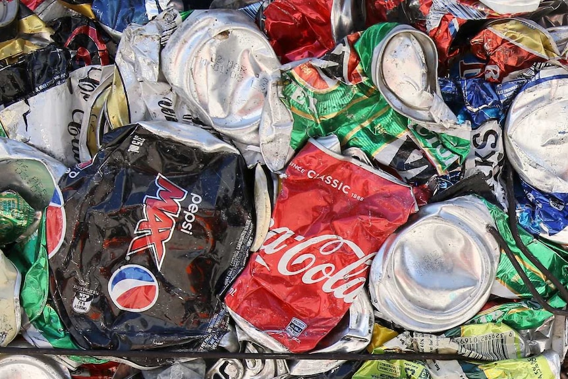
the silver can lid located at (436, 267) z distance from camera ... 405 mm
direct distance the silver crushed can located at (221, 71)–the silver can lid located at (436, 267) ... 143 mm
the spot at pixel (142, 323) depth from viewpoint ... 395 mm
